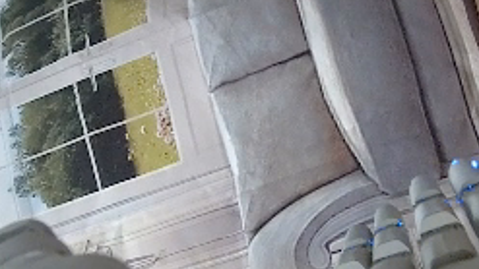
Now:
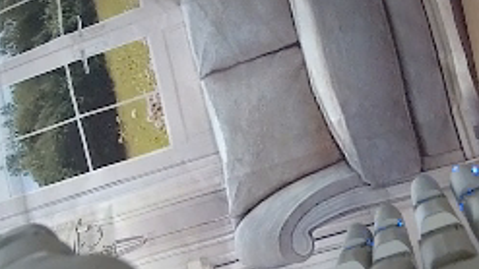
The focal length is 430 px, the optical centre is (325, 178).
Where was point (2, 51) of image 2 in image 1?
[11, 72]
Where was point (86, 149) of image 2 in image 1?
[95, 168]
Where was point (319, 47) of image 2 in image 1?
[330, 54]
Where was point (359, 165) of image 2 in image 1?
[376, 173]
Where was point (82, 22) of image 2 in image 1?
[90, 40]
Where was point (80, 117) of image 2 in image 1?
[89, 135]
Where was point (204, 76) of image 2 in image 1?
[214, 89]
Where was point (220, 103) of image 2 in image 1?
[230, 115]
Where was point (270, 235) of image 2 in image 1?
[285, 249]
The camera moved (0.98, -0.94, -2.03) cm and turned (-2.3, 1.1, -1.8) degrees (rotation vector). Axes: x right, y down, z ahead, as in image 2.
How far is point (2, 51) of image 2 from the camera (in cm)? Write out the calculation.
Match in image 1: (11, 72)
Lens distortion: small, but non-square pixels can throw off triangulation
Depth ≈ 65.1 cm
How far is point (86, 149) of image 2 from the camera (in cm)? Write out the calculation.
Match in image 1: (95, 168)
Lens distortion: small
With the camera's turn undone = (95, 168) rotated by (2.3, -1.1, 1.8) degrees = (84, 143)
Disparity in y = 143 - 149 = -6 px, too small to triangulate
Depth ≈ 61.7 cm
